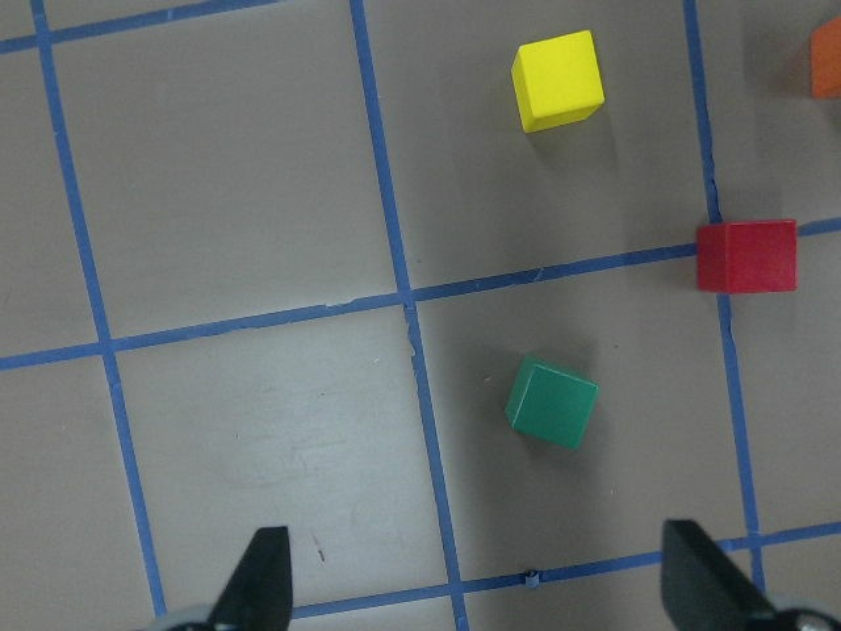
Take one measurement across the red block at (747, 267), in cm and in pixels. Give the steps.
Real size ≈ 4.8 cm
Edges: (746, 222), (748, 292)
Size in pixels = √((748 - 746)² + (292 - 222)²) = 70 px
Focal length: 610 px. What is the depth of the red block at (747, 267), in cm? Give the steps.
Depth = focal length × real size / size in pixels = 610 × 4.8 / 70 = 41.8 cm
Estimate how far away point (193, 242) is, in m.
0.474
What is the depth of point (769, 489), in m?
0.484
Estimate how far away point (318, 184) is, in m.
0.469
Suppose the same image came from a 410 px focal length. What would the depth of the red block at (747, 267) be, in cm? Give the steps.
Depth = focal length × real size / size in pixels = 410 × 4.8 / 70 = 28.1 cm
